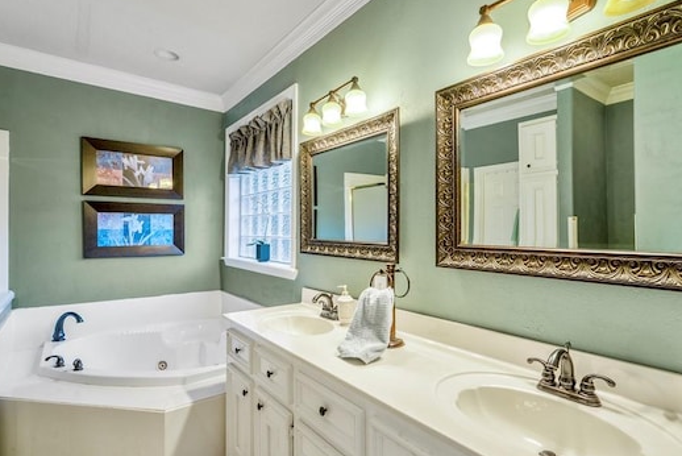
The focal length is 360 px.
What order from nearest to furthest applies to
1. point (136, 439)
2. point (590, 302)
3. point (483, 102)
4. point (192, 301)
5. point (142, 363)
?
point (590, 302)
point (483, 102)
point (136, 439)
point (142, 363)
point (192, 301)

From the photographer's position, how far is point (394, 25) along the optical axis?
169 cm

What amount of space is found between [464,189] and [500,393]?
71 centimetres

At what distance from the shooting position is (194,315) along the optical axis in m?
3.22

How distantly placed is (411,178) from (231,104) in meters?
2.32

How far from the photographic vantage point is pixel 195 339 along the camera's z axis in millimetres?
2902

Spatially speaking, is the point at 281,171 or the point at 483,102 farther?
the point at 281,171

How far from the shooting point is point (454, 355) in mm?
1252

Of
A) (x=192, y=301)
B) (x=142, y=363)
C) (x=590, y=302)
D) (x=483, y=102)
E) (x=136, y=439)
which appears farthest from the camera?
(x=192, y=301)

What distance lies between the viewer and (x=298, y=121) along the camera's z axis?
92.0 inches

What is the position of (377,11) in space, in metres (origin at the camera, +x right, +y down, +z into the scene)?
(0.18, -1.05, 1.79)

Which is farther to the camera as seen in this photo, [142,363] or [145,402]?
[142,363]

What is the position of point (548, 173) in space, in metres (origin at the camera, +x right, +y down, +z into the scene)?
(0.65, -0.17, 1.12)

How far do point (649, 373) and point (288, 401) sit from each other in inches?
43.9

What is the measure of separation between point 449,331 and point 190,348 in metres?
2.22

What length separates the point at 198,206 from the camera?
3.26 meters

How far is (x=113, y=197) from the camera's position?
288 centimetres

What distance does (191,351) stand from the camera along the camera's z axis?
110 inches

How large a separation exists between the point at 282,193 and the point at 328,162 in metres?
0.84

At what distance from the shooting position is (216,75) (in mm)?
2925

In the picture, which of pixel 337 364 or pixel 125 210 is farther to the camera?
pixel 125 210

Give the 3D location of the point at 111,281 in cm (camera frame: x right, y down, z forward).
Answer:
(-184, 43, 287)

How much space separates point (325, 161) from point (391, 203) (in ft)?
2.00
